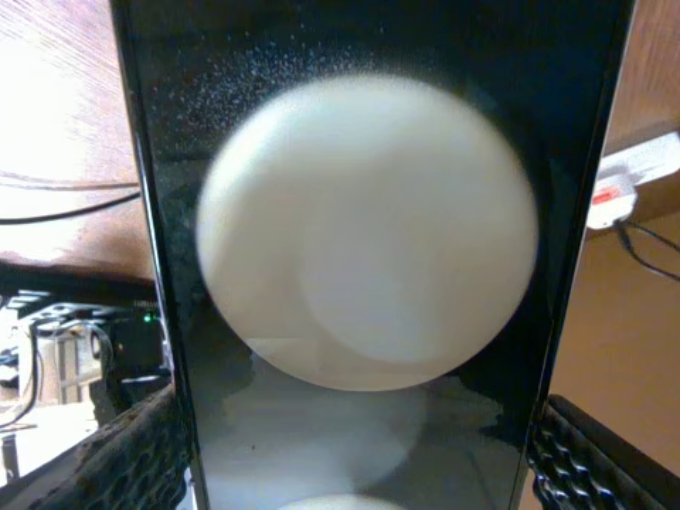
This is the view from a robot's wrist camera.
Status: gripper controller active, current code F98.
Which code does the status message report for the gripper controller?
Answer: Code F98.
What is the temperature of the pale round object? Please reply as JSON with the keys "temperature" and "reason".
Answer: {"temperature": null, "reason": "The temperature cannot be determined from a photo."}
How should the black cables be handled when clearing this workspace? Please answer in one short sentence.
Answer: Move them gently without pulling or sharply bending them.
Are the camera and the point at column 635, row 160 separated by more than 100 cm? Yes or no?
Answer: No.
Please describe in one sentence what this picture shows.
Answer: A pale, round object rests on a glossy black surface between two dark textured gripper fingers, with cables, electronic equipment and a white electrical fitting in the background.
